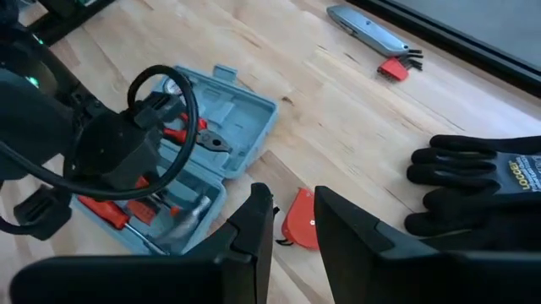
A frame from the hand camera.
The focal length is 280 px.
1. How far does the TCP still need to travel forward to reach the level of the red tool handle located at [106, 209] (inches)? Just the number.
8.0
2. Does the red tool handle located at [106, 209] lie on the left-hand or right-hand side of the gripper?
left
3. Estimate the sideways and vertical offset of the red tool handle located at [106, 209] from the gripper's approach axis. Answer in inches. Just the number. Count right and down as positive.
-8.7, 5.3
